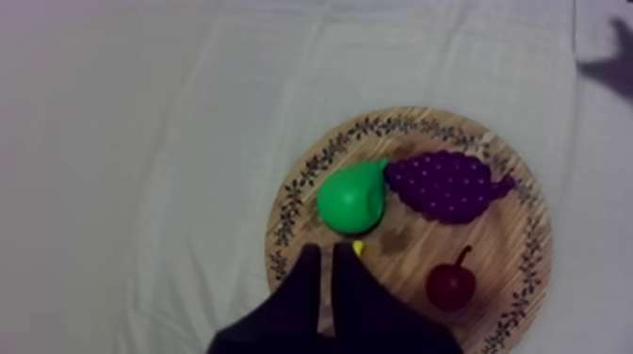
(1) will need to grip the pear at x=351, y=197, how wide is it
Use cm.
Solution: About 7 centimeters across.
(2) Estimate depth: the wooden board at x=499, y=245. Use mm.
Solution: 349 millimeters.
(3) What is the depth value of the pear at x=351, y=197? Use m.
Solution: I'd estimate 0.36 meters.
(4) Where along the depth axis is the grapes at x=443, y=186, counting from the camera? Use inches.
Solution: The depth is 13 inches.
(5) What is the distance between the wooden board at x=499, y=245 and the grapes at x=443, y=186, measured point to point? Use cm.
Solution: Roughly 10 centimeters.
